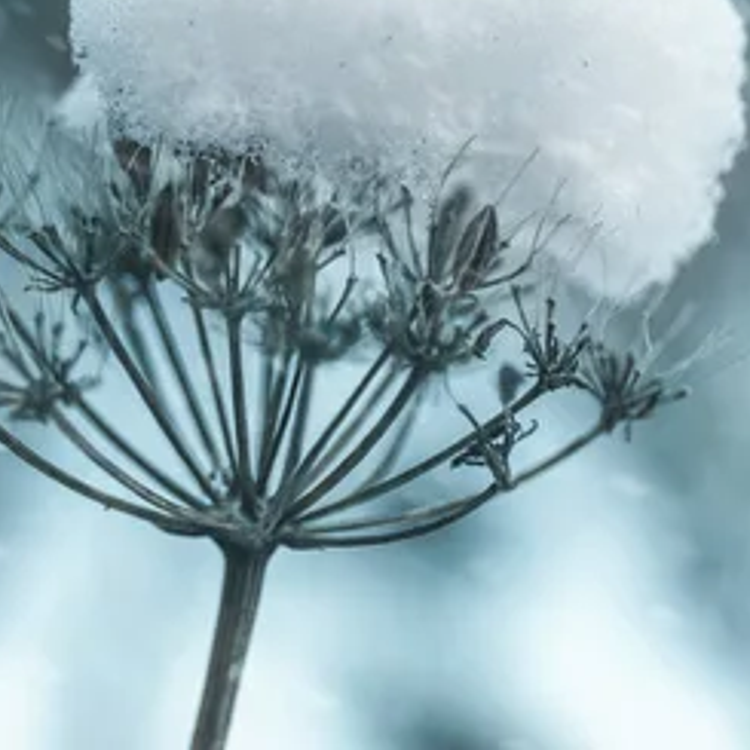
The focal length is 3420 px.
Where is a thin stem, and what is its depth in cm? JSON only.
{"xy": [433, 515], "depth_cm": 24.6}
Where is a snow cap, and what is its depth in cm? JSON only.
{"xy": [439, 41], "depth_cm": 25.0}
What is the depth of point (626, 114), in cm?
25.3
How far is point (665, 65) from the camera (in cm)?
25.4
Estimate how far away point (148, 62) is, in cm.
25.3
